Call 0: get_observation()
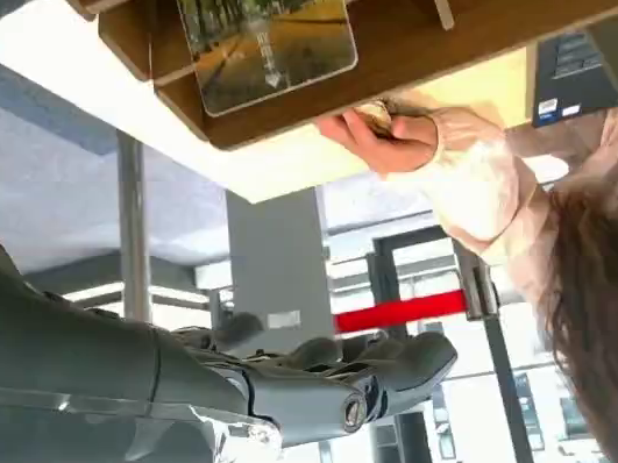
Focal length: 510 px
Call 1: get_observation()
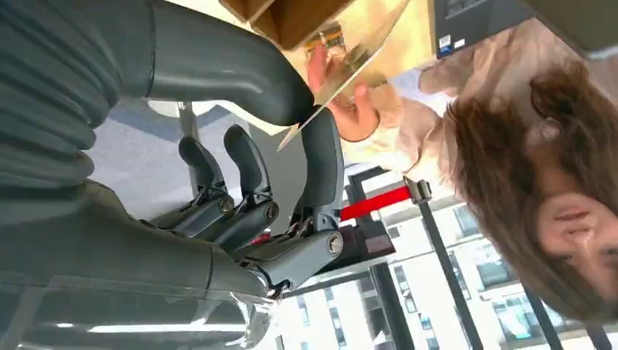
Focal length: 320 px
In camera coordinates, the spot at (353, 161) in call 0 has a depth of 55.6 centimeters.
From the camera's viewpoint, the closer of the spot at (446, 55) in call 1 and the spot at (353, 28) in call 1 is the spot at (353, 28) in call 1.
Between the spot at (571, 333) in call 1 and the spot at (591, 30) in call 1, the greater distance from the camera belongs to the spot at (571, 333) in call 1.
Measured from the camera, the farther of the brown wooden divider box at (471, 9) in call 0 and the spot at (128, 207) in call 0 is the spot at (128, 207) in call 0.
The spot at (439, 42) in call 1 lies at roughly 48.5 centimeters from the camera.
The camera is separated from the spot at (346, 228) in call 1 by 111.7 centimeters.
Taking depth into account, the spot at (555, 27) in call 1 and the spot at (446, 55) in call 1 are 38.2 centimeters apart.
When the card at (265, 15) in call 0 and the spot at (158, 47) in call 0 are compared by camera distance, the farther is the spot at (158, 47) in call 0.
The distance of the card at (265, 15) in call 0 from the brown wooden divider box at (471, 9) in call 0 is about 6.6 centimeters.
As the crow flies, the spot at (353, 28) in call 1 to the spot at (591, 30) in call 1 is 30.1 centimeters.
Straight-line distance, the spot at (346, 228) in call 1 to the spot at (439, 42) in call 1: 74.6 centimeters.
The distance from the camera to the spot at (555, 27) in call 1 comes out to 16.8 centimeters.
